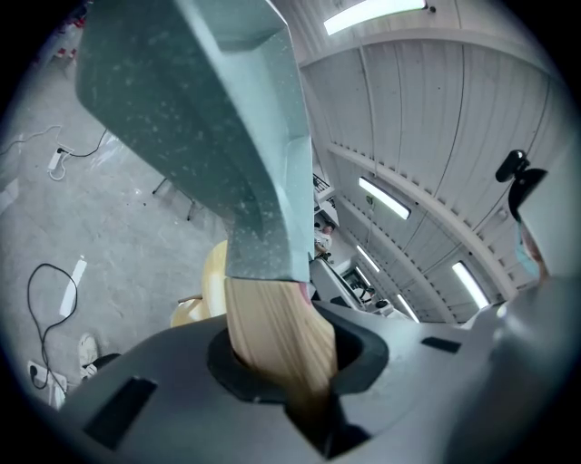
which is deeper pixel (358,169) or pixel (171,272)
Tell me briefly. Of pixel (358,169) and pixel (171,272), the camera is farther from pixel (358,169).
What's the distance to pixel (391,131) from the camera position? Roughly is fine. Tell me briefly. The distance from the camera to pixel (391,131) is 5 ft.
Tell me how much more distant pixel (214,219) is than pixel (171,193). Roughly is fine. Tell me briefly. Pixel (214,219) sits deeper in the scene than pixel (171,193), by 2 ft.
I want to know how far pixel (339,130) is from the camera. Roughly is fine. Tell me briefly. The distance from the camera to pixel (339,130) is 9 ft.
How far from pixel (339,130) is pixel (358,169)? Roughly is fine. Tell me briefly. The distance of pixel (358,169) from pixel (339,130) is about 3 ft.
